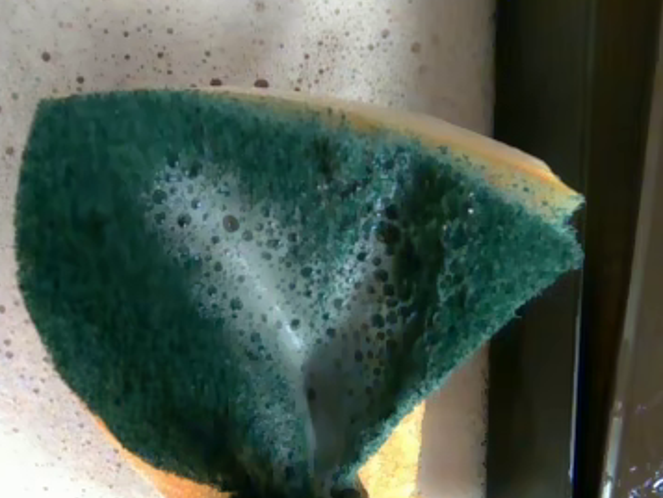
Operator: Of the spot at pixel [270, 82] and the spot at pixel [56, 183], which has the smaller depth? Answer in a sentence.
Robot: The closer one is the spot at pixel [56, 183].
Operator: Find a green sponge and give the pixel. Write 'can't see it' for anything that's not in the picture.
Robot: [286, 296]
